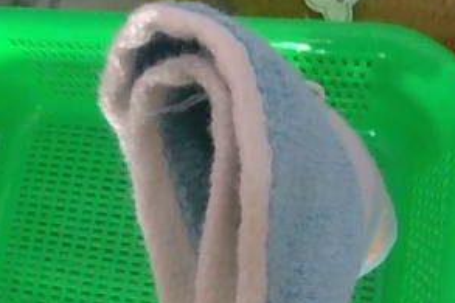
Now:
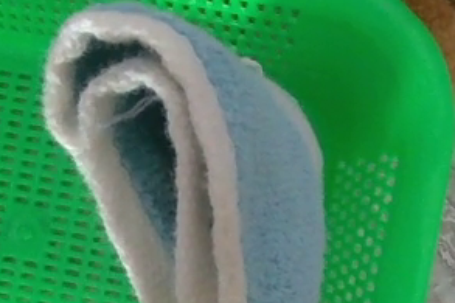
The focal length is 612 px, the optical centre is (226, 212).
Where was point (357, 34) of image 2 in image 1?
[413, 72]
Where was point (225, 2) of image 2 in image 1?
[319, 61]
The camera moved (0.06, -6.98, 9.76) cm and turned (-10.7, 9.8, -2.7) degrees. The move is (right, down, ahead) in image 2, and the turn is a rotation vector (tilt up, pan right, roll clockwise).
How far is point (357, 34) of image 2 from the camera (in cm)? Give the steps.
Match in image 1: (413, 72)
Lens distortion: small
Corrected for the turn = (413, 72) rotated by (10.7, -9.8, 2.7) degrees = (320, -40)
Parallax in y = -40 - 34 = -74 px
Pixels from centre = -40 - 212 = -252 px
Depth = (focal length × move down - pixels from centre × move ahead) / parallax = (612 × (-6.98) - (-252) × 9.76) / (-74) = (-4271.76 - (-2459.52)) / (-74) = -1812.24 / (-74) = 24.5 cm
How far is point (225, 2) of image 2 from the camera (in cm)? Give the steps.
Match in image 1: (319, 61)
Lens distortion: small
Corrected for the turn = (319, 61) rotated by (10.7, -9.8, 2.7) degrees = (226, -63)
Parallax in y = -63 - 2 = -65 px
Pixels from centre = -63 - 212 = -275 px
Depth = (focal length × move down - pixels from centre × move ahead) / parallax = (612 × (-6.98) - (-275) × 9.76) / (-65) = (-4271.76 - (-2684)) / (-65) = -1587.76 / (-65) = 24.4 cm
